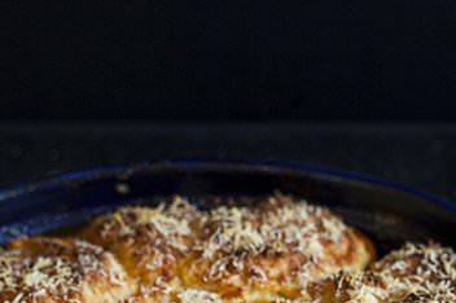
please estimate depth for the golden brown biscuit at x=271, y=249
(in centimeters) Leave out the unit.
77.9
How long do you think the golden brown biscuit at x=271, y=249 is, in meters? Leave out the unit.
0.084
